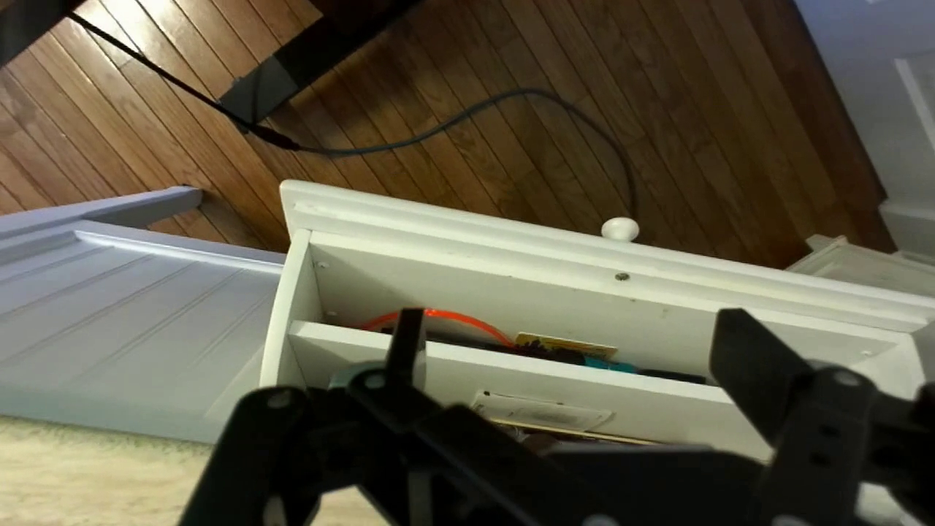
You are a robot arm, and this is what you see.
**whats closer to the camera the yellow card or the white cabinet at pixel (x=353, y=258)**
white cabinet

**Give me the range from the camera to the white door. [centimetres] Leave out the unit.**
109.2

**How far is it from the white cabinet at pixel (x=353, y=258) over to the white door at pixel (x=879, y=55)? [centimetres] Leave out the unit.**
123.4

